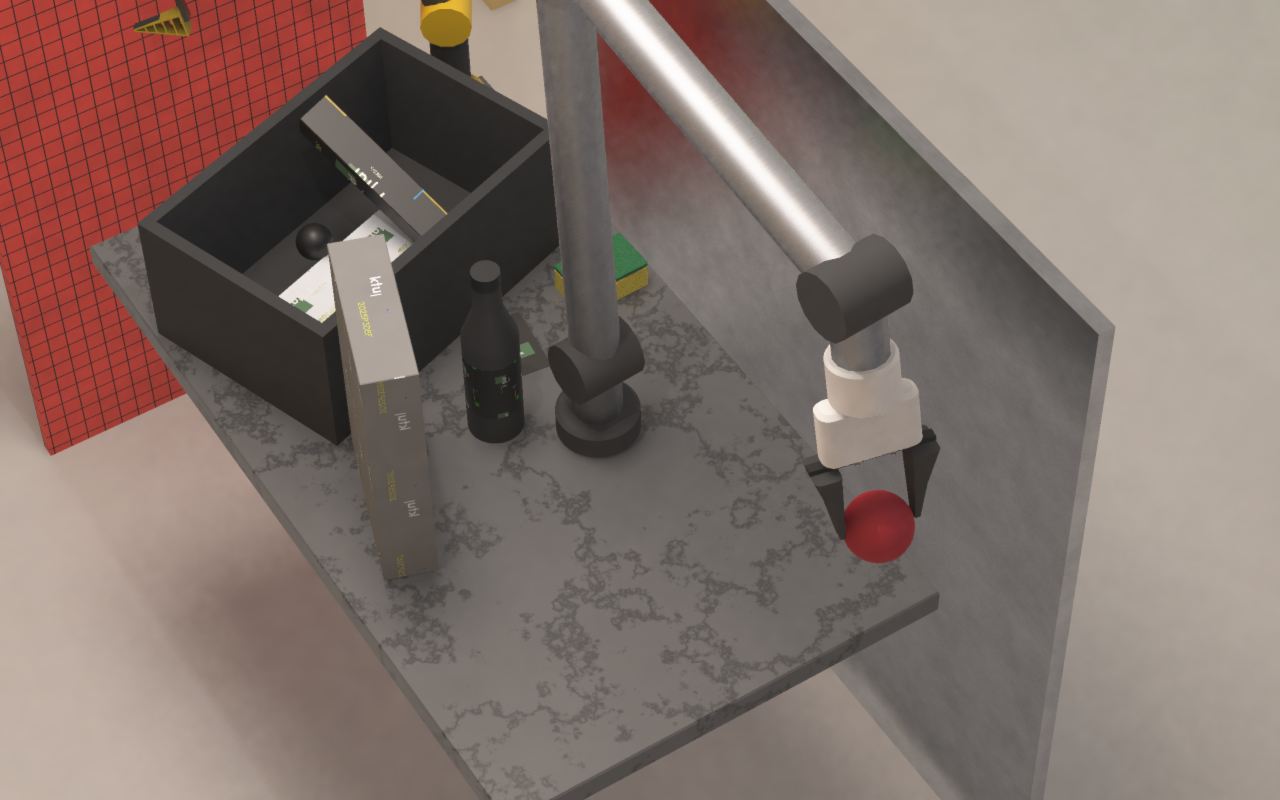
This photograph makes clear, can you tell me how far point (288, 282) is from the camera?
11.169 ft

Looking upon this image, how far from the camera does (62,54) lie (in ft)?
12.093

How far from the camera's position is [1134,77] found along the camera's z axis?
180.73 inches

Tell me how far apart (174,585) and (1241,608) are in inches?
53.59

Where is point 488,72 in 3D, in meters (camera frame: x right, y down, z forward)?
(-0.225, -0.485, 4.615)

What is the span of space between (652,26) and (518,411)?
0.622 metres

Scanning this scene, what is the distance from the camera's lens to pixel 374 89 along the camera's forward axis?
3.451 m

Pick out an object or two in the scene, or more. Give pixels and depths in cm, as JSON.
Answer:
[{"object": "box", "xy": [384, 405], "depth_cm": 294.0}]

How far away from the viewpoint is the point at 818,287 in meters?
2.624

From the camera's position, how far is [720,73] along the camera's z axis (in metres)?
3.429

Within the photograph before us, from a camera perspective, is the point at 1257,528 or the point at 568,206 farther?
the point at 1257,528

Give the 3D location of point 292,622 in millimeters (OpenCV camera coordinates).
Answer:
(-441, 283, 3954)

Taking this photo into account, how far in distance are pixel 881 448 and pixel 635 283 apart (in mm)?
693

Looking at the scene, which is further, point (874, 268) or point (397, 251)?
point (397, 251)

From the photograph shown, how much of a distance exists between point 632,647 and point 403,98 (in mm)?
739

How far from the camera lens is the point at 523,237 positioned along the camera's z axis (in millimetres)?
3364

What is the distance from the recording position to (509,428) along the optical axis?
324.2 cm

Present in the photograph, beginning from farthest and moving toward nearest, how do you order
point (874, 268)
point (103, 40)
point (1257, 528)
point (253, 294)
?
point (1257, 528)
point (103, 40)
point (253, 294)
point (874, 268)
